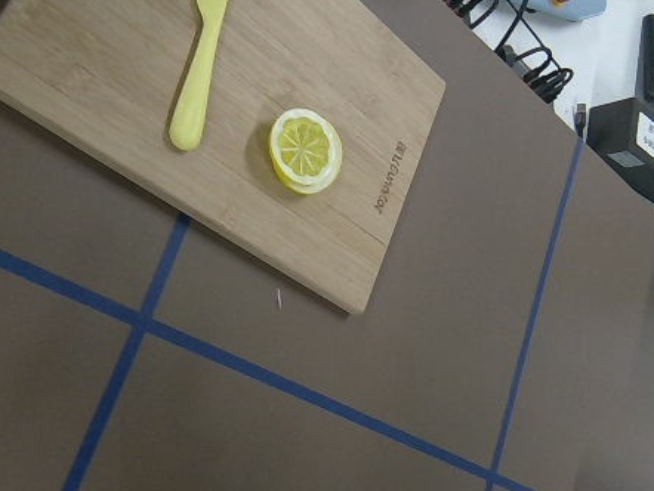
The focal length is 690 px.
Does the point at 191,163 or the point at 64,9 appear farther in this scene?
the point at 191,163

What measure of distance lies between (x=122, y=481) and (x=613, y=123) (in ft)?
2.681

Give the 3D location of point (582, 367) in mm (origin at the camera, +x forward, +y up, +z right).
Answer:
(773, -139, 290)

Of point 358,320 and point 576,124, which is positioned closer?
point 358,320

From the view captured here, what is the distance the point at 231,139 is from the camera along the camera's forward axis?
0.506 m

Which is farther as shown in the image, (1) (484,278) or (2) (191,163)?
(1) (484,278)

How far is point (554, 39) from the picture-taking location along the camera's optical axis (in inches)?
37.69

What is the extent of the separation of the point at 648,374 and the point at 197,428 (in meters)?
0.621

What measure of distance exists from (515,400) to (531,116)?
0.305m

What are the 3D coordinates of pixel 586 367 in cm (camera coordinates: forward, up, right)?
(77.7, -14.0, 29.7)

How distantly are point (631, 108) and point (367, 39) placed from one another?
0.537 m

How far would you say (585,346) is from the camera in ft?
2.550

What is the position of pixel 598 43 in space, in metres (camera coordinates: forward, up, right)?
(1.027, 0.301, 0.404)

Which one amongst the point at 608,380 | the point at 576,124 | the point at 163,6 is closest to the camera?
the point at 163,6

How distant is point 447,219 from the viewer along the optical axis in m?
0.657

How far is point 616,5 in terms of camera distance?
3.506 feet

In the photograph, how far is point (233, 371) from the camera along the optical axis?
20.09 inches

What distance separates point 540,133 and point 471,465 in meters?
0.362

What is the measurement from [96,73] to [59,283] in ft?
0.451

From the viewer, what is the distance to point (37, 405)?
0.428 metres

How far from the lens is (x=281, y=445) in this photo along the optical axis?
53.1 centimetres

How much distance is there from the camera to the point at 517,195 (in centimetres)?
72.3

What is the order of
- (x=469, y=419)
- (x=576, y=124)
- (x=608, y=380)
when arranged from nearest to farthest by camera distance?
1. (x=469, y=419)
2. (x=608, y=380)
3. (x=576, y=124)
